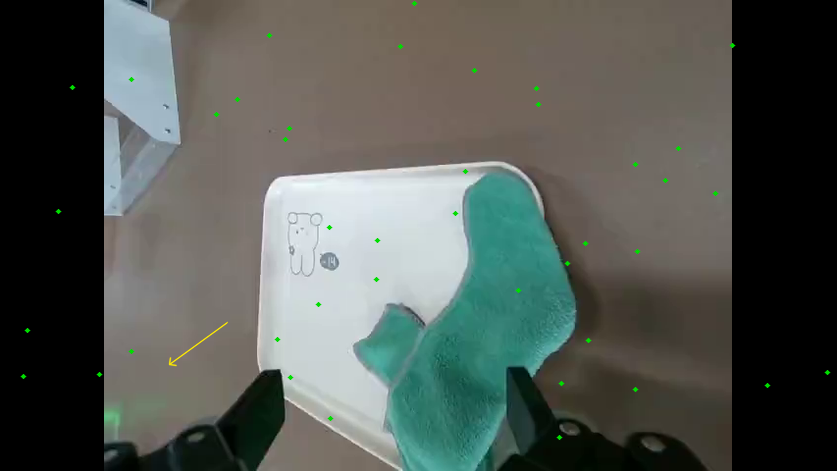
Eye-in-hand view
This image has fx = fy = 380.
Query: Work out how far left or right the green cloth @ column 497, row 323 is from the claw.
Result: right: 51 mm
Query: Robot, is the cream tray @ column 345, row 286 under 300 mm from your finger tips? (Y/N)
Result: Y
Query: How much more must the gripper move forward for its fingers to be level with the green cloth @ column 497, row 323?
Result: approximately 53 mm
